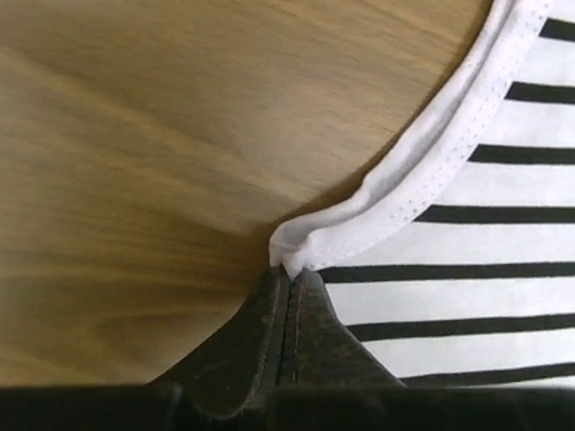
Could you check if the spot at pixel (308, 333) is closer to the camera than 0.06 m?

no

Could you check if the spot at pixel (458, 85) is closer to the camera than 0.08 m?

no

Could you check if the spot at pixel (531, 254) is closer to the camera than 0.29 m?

yes

